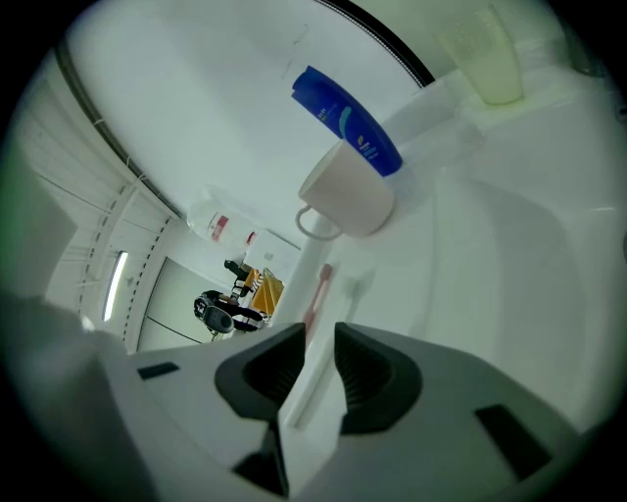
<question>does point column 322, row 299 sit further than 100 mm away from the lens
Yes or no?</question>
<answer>Yes.</answer>
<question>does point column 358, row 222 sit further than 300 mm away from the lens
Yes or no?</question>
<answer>No.</answer>
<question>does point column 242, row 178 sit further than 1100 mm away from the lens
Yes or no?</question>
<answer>No.</answer>
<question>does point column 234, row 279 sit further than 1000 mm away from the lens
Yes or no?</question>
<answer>Yes.</answer>
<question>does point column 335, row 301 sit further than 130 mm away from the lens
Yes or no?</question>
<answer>Yes.</answer>
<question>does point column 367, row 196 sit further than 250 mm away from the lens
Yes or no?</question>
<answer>No.</answer>
